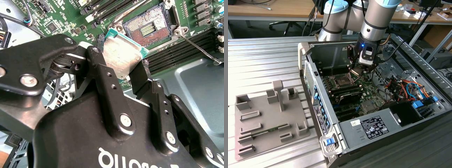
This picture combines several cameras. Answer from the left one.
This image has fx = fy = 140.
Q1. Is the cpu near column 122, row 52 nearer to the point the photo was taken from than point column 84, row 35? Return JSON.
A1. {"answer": true}

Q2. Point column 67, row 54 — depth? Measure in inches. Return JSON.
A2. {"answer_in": 4.1}

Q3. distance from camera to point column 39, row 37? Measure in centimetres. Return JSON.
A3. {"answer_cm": 22.1}

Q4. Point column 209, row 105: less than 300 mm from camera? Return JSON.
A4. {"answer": true}

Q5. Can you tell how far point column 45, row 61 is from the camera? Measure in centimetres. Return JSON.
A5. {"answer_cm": 8.1}

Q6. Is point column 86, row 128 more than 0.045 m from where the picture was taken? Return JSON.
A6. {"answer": true}

